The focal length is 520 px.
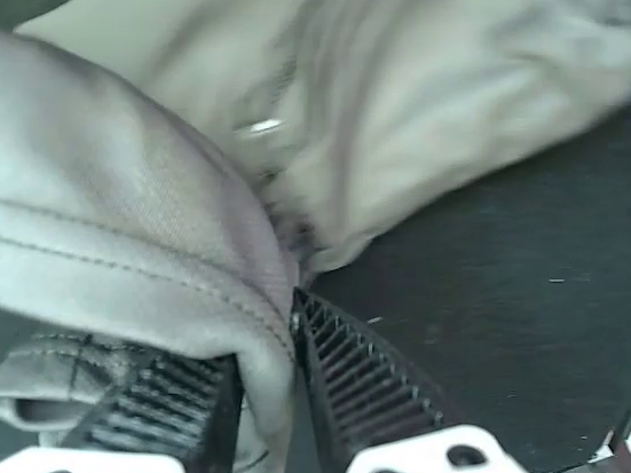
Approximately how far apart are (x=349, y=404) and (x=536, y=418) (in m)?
0.202

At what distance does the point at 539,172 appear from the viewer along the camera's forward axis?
204 mm

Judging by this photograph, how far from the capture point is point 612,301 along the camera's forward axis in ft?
0.744

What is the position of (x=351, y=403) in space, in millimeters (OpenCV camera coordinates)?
(6, 30, 93)

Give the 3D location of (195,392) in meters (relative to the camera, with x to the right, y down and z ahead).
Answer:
(-0.022, 0.028, 0.095)

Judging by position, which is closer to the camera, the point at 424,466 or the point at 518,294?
the point at 424,466

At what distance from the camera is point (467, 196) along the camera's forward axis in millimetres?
209

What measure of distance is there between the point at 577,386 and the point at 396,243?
0.116 m

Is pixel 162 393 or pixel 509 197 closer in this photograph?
pixel 162 393

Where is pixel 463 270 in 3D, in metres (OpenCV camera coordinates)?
(0.063, 0.015, 0.221)

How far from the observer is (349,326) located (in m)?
0.115

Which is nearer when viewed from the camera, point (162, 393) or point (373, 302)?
point (162, 393)

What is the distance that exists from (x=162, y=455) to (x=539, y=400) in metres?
0.221

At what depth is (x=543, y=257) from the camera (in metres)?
0.218

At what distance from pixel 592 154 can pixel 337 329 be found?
0.470 ft

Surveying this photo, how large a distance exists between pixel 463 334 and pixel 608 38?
13.0 cm

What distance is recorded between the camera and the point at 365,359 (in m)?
0.104

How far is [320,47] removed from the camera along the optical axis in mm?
169

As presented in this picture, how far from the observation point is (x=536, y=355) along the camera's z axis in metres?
0.238

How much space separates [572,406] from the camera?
25.3cm
